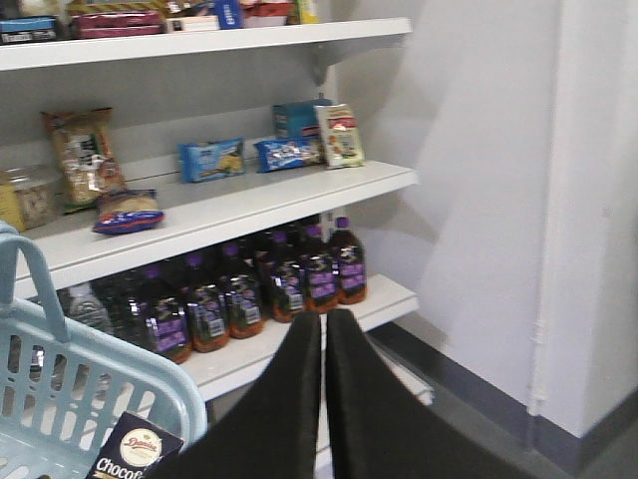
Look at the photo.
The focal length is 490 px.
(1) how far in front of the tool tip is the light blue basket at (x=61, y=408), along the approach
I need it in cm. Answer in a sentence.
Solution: Measured along the approach axis, the fingertips are short of the light blue basket at (x=61, y=408) by 18.5 cm.
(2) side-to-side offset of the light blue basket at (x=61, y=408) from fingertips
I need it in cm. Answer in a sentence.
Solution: Centering the tool tip on the light blue basket at (x=61, y=408) calls for a sideways translation of 18.4 cm left.
